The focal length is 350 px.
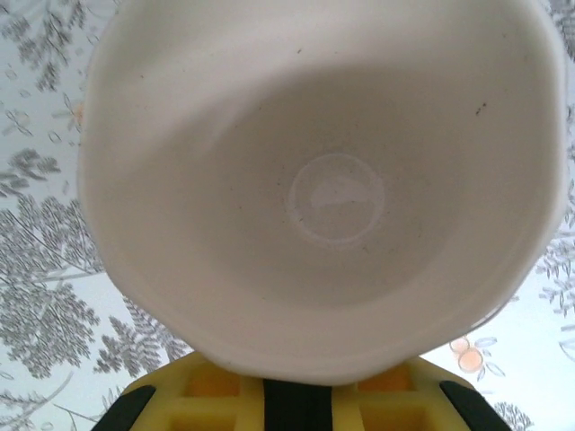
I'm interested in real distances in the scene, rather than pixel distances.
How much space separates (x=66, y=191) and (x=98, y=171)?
0.174 metres

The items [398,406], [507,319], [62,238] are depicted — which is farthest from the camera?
[62,238]

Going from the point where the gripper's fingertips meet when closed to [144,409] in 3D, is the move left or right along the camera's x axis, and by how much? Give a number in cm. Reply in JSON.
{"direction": "left", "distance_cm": 2.6}

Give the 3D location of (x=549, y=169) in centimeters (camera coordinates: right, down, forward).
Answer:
(3.9, -0.7, 5.3)

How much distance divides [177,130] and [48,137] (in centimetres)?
18.2

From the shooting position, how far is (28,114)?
21.2cm

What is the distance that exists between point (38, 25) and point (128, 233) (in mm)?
227

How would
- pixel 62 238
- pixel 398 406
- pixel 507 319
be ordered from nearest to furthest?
1. pixel 398 406
2. pixel 507 319
3. pixel 62 238

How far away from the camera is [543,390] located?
17.9cm

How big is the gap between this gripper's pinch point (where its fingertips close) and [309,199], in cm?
6.1

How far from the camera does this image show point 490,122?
0.067 meters

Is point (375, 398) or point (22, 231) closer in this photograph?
point (375, 398)

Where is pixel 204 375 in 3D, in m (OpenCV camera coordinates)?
(-0.017, 0.031, 0.068)

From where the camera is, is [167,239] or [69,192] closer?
[167,239]

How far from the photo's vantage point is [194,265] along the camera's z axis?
0.255 ft

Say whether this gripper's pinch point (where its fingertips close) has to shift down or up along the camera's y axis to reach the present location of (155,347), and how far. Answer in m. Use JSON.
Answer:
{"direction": "down", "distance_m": 0.041}

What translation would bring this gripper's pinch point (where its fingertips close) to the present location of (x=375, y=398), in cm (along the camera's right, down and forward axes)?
(1.2, -0.4, -3.5)

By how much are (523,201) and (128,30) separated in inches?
2.96

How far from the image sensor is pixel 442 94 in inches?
3.09

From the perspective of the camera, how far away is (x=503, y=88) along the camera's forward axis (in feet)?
0.200

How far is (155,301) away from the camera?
6.2 cm

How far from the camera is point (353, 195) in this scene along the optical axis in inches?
5.35

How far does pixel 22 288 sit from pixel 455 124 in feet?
0.806

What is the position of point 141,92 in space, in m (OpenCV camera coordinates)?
(-0.029, -0.024, 0.068)

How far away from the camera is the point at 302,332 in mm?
68

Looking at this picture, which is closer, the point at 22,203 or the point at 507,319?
the point at 507,319

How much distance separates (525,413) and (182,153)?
21.1 centimetres
